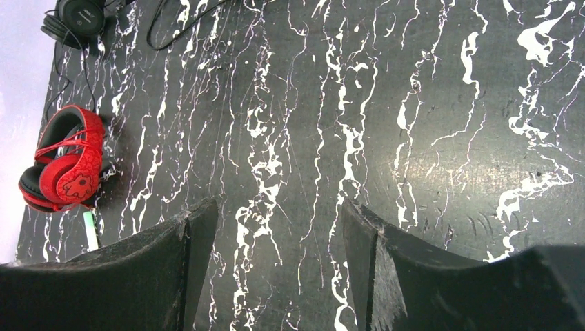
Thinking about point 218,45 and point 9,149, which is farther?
point 9,149

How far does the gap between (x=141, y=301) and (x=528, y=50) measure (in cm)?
35.1

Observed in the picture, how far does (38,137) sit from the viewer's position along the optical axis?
2.177 feet

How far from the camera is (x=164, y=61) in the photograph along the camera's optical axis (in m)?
0.495

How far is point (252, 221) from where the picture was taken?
0.381m

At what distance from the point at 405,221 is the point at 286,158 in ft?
0.509

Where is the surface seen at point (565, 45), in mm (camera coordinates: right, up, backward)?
(238, 108, -260)

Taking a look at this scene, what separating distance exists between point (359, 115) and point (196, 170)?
0.244m

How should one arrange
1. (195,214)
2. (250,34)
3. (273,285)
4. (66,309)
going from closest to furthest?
(66,309) → (195,214) → (273,285) → (250,34)

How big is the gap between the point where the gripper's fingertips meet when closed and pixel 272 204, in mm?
225

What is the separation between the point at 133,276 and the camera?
70mm

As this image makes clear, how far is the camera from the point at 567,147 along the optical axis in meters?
0.251

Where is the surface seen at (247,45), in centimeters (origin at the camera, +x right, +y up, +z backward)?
(-6.4, 17.4, -42.0)

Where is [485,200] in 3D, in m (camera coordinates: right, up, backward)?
(0.177, -0.029, -0.273)

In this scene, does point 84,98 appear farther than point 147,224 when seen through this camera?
Yes

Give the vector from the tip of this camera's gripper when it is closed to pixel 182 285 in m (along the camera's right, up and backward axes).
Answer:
(-0.030, -0.022, 0.048)

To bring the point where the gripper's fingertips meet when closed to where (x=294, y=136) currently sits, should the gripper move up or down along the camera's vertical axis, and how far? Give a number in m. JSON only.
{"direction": "up", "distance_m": 0.057}

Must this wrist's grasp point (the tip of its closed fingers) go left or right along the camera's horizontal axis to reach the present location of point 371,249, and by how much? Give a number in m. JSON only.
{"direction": "right", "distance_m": 0.033}

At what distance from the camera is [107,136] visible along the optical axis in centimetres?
54.1

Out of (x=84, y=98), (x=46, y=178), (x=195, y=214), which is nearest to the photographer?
(x=195, y=214)

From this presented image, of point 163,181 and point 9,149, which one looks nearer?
point 163,181

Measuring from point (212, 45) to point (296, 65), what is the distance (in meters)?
0.155

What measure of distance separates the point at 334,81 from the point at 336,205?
0.146 m

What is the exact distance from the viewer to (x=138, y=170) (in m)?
0.492

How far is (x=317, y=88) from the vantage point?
363mm

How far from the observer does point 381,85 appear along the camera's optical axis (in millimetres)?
328

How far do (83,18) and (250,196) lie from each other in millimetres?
488
